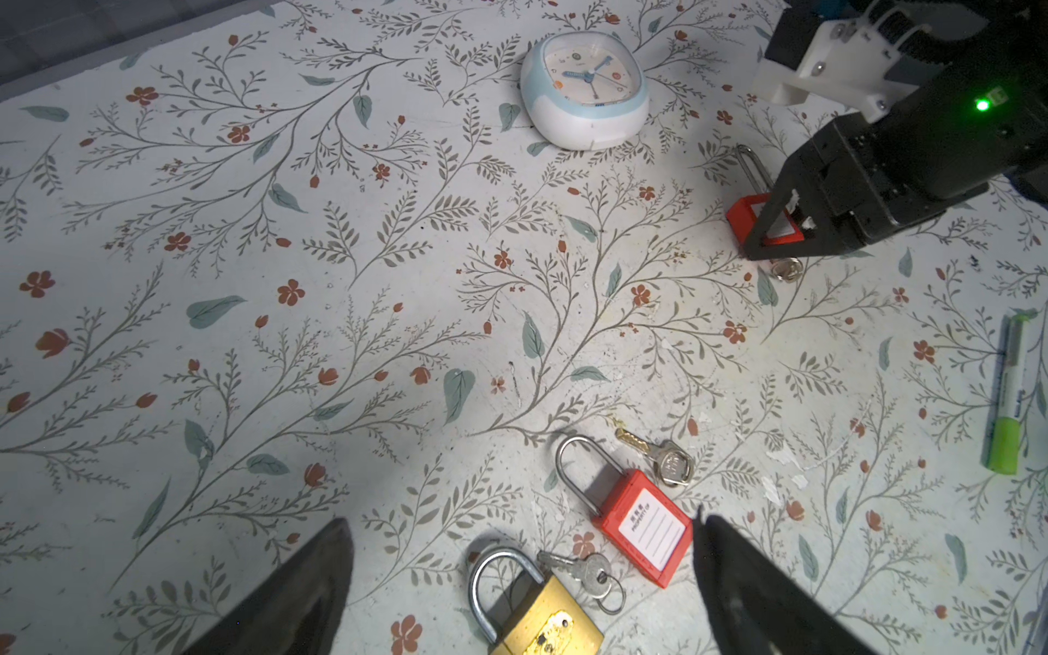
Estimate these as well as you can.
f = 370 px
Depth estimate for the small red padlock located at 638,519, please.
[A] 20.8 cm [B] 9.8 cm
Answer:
A
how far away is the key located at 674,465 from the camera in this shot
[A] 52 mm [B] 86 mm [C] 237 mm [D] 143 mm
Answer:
C
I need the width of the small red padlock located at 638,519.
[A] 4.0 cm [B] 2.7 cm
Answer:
A
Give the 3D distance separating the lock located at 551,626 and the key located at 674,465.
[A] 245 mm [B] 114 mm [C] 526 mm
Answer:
B
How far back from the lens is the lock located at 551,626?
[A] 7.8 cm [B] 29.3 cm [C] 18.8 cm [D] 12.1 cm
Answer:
C
